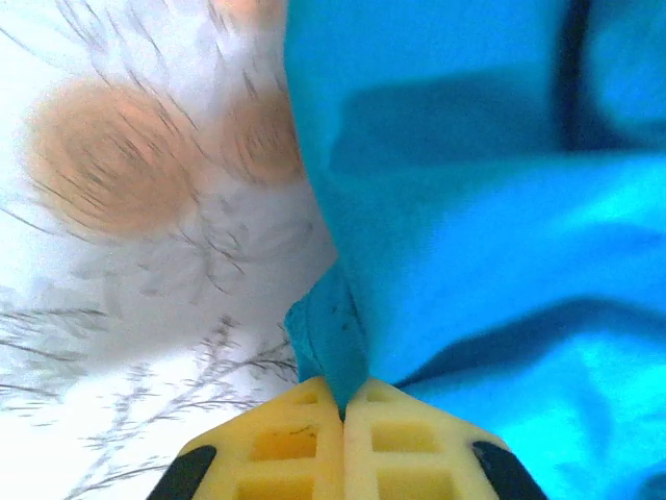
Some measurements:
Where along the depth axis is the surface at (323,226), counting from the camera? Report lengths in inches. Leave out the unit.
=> 5.0
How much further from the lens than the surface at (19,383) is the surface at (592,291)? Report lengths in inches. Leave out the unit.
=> 1.8
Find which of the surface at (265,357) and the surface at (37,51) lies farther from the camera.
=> surface at (265,357)
